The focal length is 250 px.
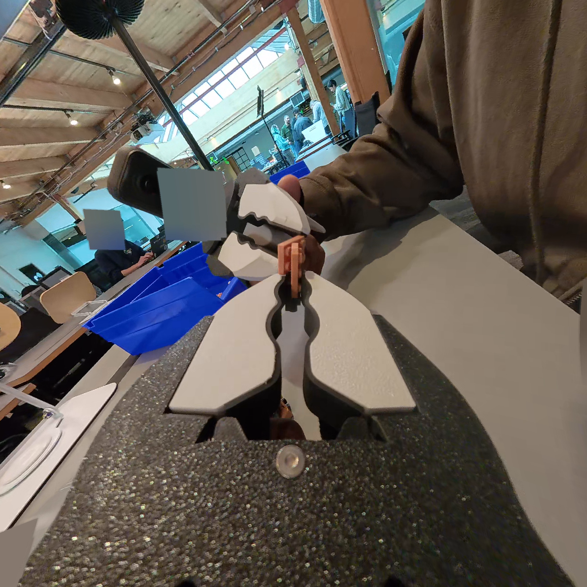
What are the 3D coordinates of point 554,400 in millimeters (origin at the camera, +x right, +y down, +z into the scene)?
(144, 59, 136)

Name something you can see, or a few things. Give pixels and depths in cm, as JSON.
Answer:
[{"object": "grey table", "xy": [444, 317], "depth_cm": 21.1}, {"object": "small orange plate", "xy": [297, 279], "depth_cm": 12.4}, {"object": "white flat stand", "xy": [47, 422], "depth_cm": 42.1}]

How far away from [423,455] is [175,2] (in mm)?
5798

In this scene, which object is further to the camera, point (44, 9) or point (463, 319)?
point (44, 9)

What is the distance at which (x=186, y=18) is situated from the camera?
3.96 metres

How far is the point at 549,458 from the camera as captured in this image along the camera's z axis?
120 mm

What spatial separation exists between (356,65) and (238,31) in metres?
4.96

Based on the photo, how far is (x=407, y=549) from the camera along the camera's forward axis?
1.55 inches

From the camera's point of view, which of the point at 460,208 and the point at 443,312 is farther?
the point at 460,208

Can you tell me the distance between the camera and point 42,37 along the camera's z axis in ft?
8.73

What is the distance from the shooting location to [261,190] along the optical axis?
17.6 cm

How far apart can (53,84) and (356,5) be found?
16.540 feet

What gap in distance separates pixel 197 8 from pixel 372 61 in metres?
4.59

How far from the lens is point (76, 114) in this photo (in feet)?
15.04

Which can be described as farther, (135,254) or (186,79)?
(186,79)

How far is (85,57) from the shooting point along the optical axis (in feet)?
11.89

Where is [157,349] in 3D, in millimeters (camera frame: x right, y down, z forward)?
(-255, 105, 463)

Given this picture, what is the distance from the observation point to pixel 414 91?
28.5 cm
